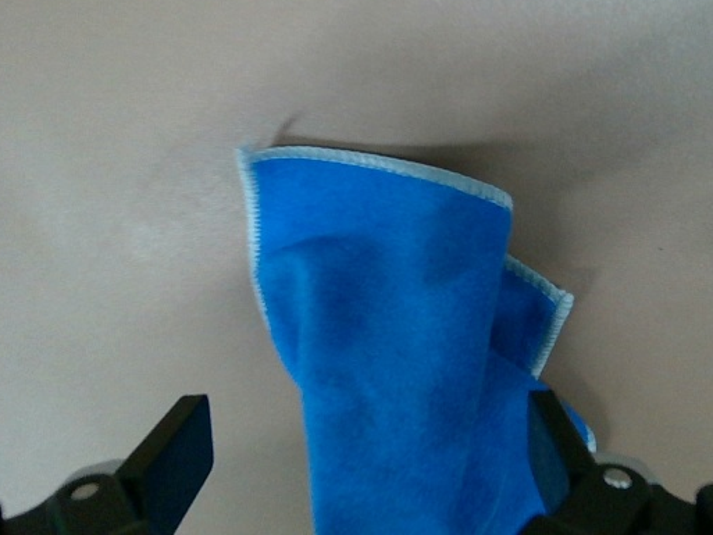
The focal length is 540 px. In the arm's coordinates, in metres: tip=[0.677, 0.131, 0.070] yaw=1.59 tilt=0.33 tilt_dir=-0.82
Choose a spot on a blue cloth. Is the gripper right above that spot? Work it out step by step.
Blue cloth: pixel (414, 334)
Going straight down, the gripper lands at: (402, 332)
Offset right in the picture ≈ 0.005 m
Offset up in the picture ≈ 0.000 m
Picture right, in the arm's axes = (cos(yaw), sin(yaw)) = (cos(1.59), sin(1.59)) = (-0.019, 1.000)
Picture up, in the arm's axes = (-sin(yaw), cos(yaw)) = (-1.000, -0.019)
Move = offset right × picture right + offset up × picture up = 0.005 × (-0.019, 1.000) + 0.000 × (-1.000, -0.019) = (0.000, 0.005) m
New position = tip + move = (0.677, 0.131) + (0.000, 0.005) = (0.677, 0.136) m
Length of the move = √(0.000² + 0.005²) = 0.005 m
Lined up (within 0.02 m)? 0.005 < 0.02, so yes
